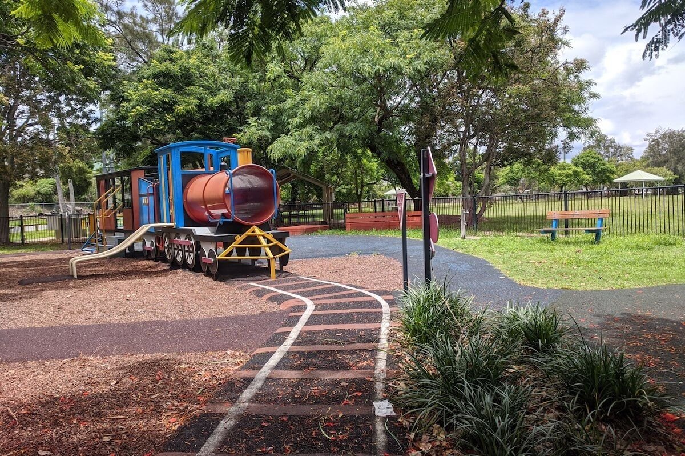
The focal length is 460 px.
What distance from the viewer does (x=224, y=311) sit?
6.91 meters

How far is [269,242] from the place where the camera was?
10.7 meters

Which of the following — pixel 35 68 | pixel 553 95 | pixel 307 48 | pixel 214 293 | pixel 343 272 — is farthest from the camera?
pixel 307 48

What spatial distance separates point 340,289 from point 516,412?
17.1ft

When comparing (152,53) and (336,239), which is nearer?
(336,239)

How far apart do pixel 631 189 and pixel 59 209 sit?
159ft

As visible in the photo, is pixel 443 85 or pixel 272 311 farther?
pixel 443 85

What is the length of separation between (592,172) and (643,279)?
49.1 metres

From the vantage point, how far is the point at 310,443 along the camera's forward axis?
2.92 m

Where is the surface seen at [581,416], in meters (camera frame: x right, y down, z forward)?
(1.59, 1.25, 3.06)

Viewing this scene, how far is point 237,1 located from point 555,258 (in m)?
9.62

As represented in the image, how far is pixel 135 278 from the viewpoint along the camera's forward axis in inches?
408

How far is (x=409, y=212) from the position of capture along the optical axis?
2369 centimetres

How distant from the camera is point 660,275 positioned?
8.04 m

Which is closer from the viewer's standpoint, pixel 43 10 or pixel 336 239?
pixel 43 10

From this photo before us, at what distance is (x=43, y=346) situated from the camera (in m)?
5.39

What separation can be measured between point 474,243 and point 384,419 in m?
12.2

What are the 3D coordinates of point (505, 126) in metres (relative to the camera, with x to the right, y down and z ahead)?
(6.93, -4.33, 19.61)

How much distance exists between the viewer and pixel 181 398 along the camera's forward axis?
3768 mm

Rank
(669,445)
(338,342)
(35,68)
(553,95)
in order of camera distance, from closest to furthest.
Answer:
(669,445) → (338,342) → (35,68) → (553,95)

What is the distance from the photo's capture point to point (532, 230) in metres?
17.5

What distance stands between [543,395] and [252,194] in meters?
7.95

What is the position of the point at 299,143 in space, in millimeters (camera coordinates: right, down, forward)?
(-1848, -3659, 20047)
